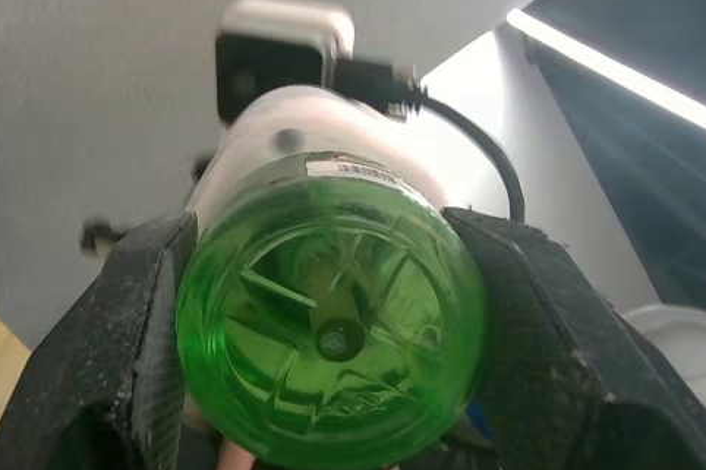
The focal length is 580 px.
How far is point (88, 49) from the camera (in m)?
0.655
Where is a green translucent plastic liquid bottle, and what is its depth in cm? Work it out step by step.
Pixel: (333, 302)
Edge pixels: (207, 231), (460, 413)
Span in the image = √((460 − 207)² + (413 − 231)²) = 312 px
Real span ≈ 4.3 cm
Distance from the camera = focal length × real span / span in the image = 580 × 4.3 / 312 = 8.0 cm
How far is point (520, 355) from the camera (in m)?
0.070
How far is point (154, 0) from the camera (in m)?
0.648
